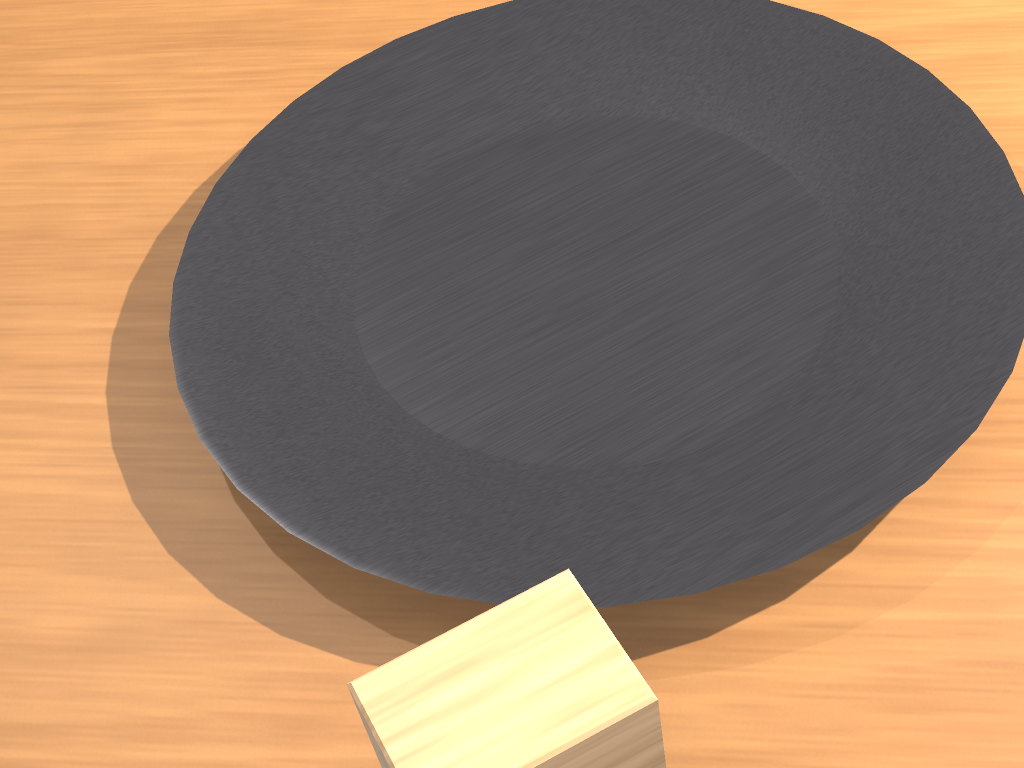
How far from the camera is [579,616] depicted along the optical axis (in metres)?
0.339

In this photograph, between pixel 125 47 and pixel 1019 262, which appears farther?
pixel 125 47

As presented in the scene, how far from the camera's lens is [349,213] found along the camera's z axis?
515mm

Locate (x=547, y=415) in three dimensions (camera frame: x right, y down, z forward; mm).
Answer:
(10, 9, 452)

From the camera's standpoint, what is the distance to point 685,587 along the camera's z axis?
392 mm

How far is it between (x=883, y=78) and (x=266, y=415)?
231 mm

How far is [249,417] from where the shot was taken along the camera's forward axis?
45.2 centimetres

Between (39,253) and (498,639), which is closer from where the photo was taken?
(498,639)

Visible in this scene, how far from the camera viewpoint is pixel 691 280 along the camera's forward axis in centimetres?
48.0

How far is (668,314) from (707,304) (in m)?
0.012

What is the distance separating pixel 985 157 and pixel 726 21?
0.111 m

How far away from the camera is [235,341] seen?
1.557 ft

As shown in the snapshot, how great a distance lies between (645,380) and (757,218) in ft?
0.245

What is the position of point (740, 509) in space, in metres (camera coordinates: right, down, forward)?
(0.061, 0.033, 0.411)

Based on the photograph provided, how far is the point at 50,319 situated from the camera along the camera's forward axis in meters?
0.512

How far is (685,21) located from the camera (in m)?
0.547

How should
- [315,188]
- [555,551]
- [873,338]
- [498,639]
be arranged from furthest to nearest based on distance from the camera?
[315,188] > [873,338] > [555,551] > [498,639]

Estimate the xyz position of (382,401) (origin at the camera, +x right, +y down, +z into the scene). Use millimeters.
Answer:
(-39, 5, 463)

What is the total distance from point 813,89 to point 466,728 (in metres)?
0.281

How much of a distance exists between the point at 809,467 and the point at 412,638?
11.6 centimetres

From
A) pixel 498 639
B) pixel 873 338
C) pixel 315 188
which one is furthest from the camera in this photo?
pixel 315 188

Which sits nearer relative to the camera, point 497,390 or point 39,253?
point 497,390

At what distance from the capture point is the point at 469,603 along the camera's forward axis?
0.418m
